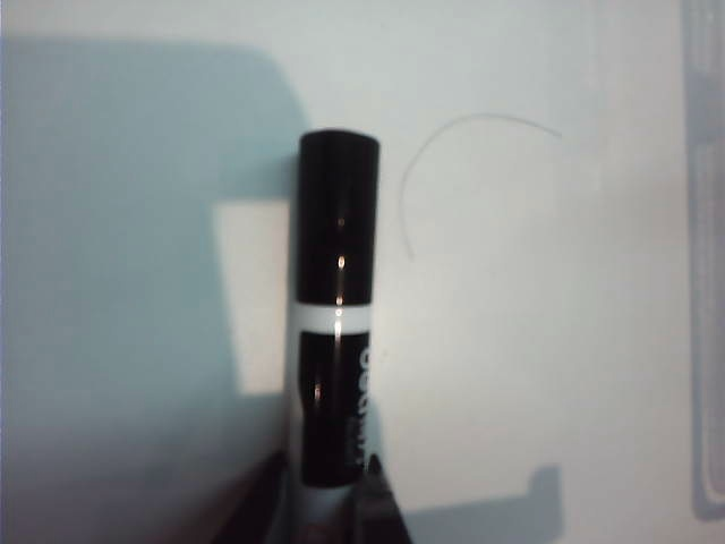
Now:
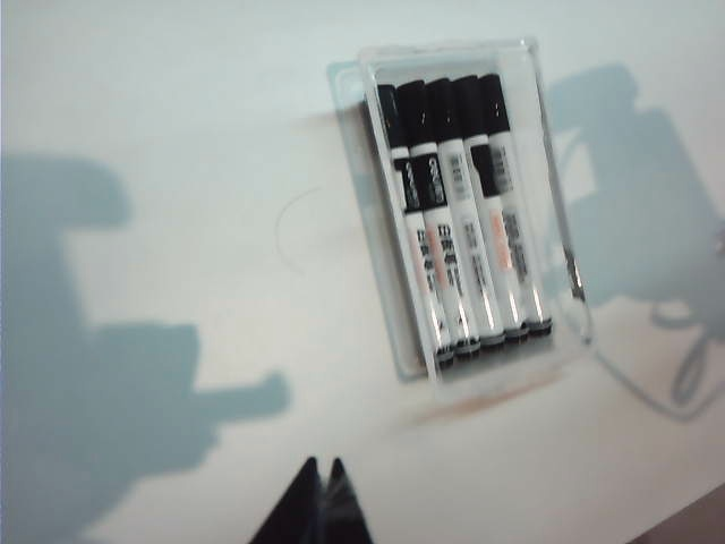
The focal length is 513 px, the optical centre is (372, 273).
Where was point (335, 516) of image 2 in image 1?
on the gripper
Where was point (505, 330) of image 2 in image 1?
out of view
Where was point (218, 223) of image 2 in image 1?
[474, 124]
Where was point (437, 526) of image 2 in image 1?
out of view
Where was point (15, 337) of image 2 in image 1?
[15, 327]
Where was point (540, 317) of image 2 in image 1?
out of view
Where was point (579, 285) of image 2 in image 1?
out of view
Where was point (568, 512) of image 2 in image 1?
out of view
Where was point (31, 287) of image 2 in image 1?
[58, 218]
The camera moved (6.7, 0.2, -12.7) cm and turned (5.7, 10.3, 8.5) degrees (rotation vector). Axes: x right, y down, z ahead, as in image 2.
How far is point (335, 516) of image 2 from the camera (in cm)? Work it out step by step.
Same point in image 1: it moves with the camera, so can't triangulate
Estimated depth ≈ 8.0 cm
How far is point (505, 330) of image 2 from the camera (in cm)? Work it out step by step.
Same point in image 1: out of view, so can't triangulate
Estimated depth ≈ 26.7 cm
